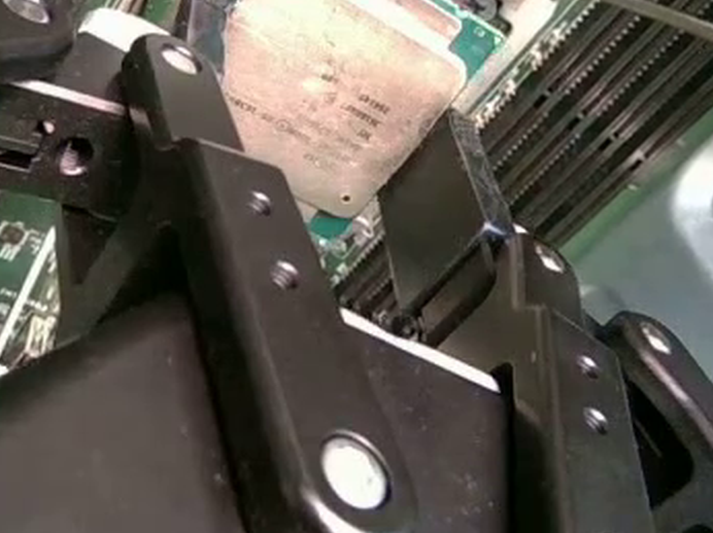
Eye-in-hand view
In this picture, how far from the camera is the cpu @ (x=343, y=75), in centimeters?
14.5cm
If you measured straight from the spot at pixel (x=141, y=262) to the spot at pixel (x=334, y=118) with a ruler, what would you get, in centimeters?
6.6cm
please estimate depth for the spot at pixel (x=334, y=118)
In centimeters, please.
15.0cm
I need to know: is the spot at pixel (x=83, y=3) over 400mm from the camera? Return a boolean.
False
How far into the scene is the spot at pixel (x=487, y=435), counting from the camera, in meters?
0.094m
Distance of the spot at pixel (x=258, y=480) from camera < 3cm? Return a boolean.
False
